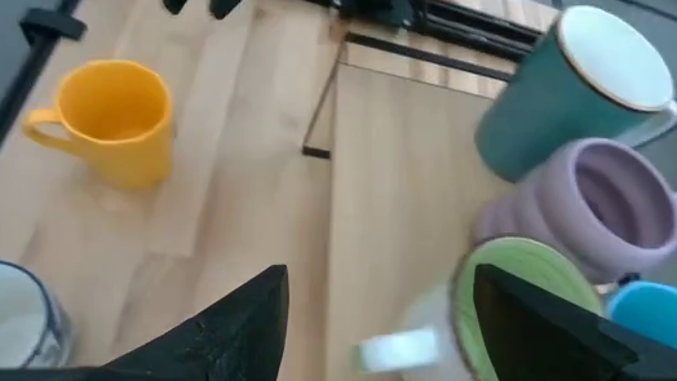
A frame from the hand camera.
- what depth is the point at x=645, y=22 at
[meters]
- 2.799 meters.
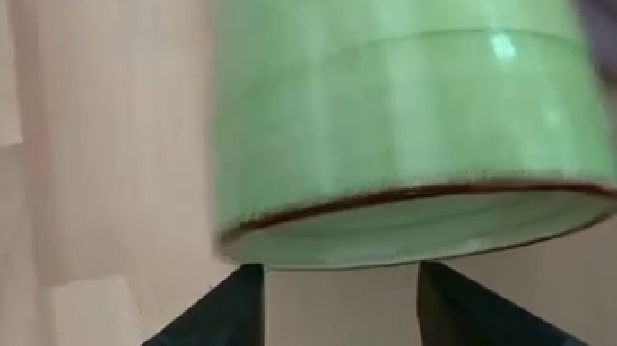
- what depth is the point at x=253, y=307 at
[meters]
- 0.088 meters.
